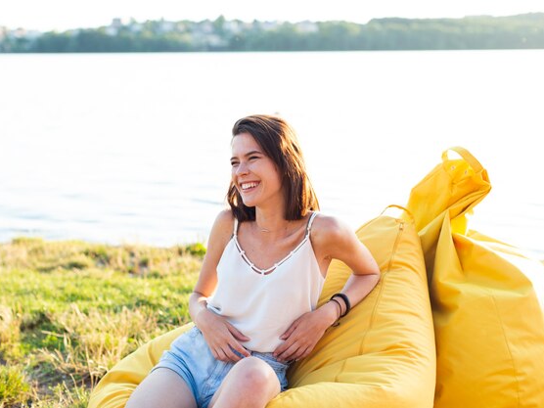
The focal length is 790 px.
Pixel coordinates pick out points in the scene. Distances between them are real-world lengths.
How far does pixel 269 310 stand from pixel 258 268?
0.17 meters

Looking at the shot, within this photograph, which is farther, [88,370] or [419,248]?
[88,370]

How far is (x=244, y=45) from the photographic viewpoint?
56.2 meters

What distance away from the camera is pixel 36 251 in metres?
8.13

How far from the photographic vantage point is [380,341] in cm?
305

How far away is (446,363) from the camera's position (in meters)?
3.16

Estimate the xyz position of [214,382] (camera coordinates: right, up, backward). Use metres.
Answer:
(-0.21, -0.65, -2.85)

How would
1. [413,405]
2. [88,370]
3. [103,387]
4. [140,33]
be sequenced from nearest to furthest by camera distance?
[413,405] < [103,387] < [88,370] < [140,33]

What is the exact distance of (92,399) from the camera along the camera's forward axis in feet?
10.7

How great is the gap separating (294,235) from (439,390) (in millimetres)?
880

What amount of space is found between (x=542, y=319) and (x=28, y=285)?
414cm

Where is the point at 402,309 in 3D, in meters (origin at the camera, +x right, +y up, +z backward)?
(0.52, -0.42, -3.14)

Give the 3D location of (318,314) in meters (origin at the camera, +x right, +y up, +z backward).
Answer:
(0.18, -0.42, -2.96)

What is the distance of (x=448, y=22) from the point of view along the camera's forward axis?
43.9 m

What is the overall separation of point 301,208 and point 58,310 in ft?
8.92

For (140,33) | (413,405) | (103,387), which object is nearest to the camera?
(413,405)

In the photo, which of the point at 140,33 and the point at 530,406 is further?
the point at 140,33

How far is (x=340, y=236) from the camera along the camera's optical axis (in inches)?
116

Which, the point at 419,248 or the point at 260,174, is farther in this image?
the point at 419,248

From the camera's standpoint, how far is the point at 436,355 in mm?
3220

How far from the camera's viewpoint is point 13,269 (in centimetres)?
702

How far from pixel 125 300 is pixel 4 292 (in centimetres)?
100

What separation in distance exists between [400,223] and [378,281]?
354 mm
